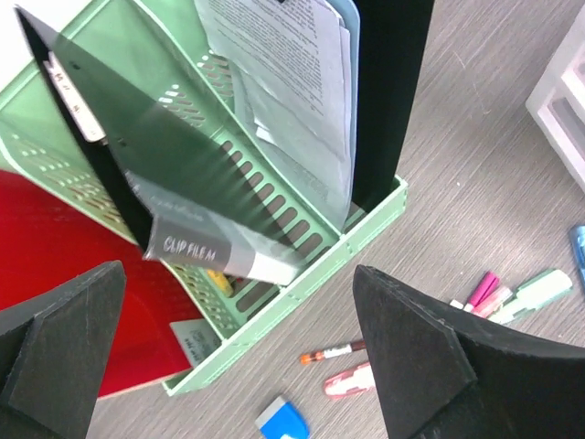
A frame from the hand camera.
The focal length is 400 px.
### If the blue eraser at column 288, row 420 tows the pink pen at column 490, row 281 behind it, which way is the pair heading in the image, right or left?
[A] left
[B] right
A

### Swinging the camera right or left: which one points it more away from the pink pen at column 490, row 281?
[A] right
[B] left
B

